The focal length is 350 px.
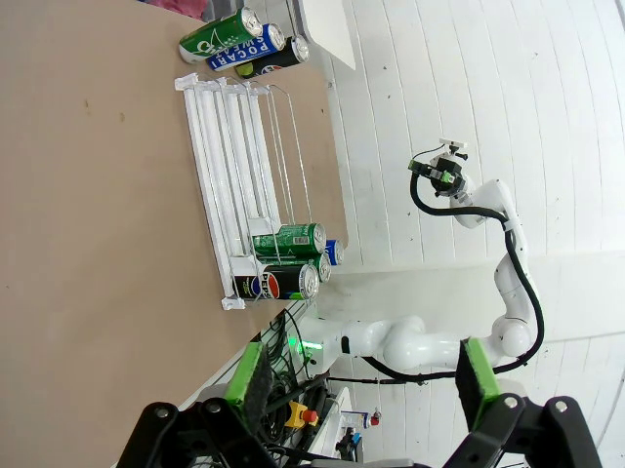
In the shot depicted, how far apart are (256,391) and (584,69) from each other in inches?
85.79

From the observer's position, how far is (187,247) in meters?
0.501

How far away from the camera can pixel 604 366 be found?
1.591 m

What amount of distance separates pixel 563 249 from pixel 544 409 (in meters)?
2.034

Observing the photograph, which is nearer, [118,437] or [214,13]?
[118,437]

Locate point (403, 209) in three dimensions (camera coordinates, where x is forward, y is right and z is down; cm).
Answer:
(197.1, 53.1, -16.4)

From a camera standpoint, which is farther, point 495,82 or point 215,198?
point 495,82

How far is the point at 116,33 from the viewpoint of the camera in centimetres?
36.6

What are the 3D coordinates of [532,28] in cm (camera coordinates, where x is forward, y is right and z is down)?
(141.5, 121.2, -114.3)

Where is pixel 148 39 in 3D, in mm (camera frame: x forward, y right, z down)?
(421, -236, -289)

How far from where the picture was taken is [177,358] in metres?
0.461

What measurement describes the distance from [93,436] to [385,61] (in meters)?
2.057

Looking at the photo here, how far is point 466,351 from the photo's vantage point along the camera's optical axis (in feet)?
0.407

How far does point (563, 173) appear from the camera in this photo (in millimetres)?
1539

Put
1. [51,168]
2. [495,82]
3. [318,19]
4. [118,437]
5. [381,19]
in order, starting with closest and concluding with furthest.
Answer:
[51,168] → [118,437] → [318,19] → [495,82] → [381,19]

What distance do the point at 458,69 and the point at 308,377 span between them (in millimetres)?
1687

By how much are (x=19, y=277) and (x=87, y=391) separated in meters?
0.152

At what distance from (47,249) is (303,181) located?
654mm

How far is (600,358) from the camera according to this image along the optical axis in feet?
5.264

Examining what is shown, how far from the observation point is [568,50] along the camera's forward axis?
135.9 centimetres

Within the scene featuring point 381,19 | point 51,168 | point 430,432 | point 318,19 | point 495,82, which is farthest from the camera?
point 430,432

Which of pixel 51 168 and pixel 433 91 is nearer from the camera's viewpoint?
pixel 51 168

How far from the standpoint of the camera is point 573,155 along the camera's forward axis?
58.80 inches
